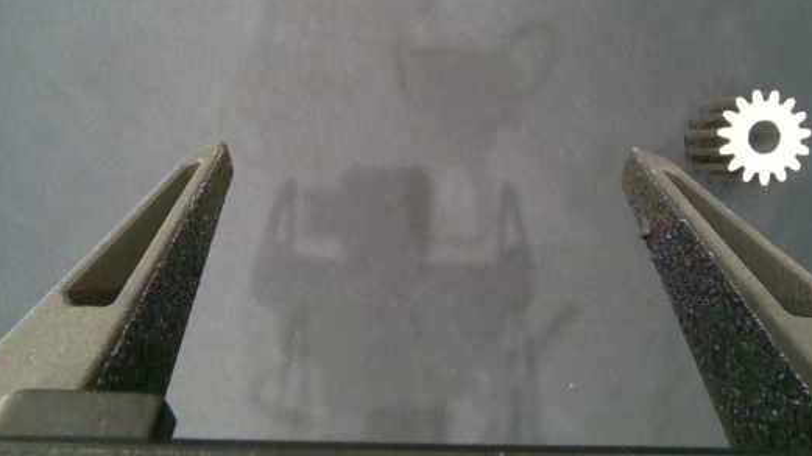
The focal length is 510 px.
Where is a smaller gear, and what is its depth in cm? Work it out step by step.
Pixel: (722, 151)
Opposite edges: (741, 176), (757, 90)
Size in pixels = √((757 - 741)² + (176 - 90)²) = 87 px
True size ≈ 3.9 cm
Depth = focal length · true size / size in pixels = 510 · 3.9 / 87 = 22.9 cm
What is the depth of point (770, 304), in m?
0.08
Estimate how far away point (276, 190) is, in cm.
24.6
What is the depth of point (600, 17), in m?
0.25
